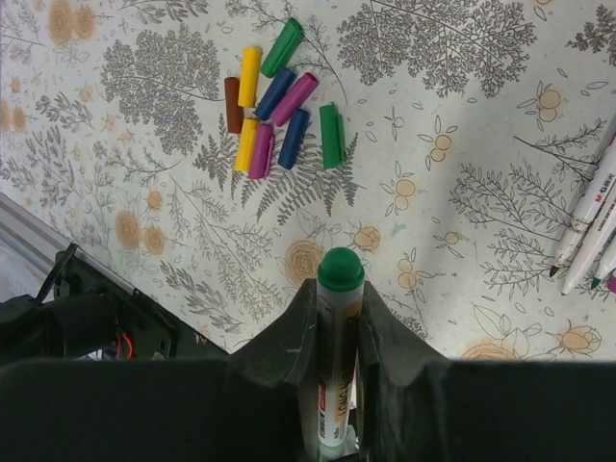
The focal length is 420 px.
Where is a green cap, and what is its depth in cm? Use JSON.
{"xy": [340, 273], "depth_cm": 11.3}
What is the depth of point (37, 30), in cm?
43.5
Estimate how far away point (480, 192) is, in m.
0.245
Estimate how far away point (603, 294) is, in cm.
22.3
